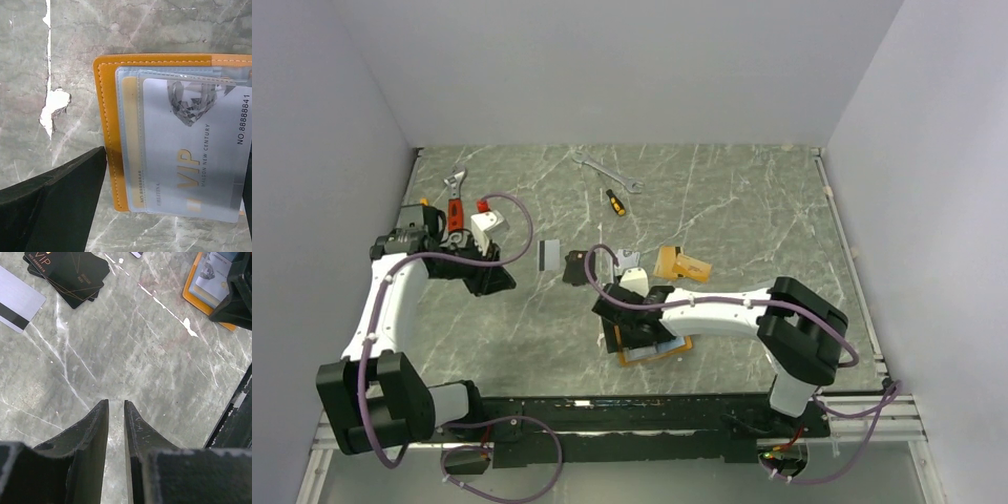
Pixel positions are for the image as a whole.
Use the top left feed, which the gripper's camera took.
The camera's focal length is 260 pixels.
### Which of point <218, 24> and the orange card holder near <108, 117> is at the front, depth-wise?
Point <218, 24>, it seems.

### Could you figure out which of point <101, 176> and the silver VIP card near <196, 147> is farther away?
point <101, 176>

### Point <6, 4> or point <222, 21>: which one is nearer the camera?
Point <222, 21> is nearer the lens.

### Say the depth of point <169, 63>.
Point <169, 63> sits about 122 mm away.

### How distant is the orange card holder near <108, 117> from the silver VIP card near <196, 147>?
Around 49 mm, point to point.

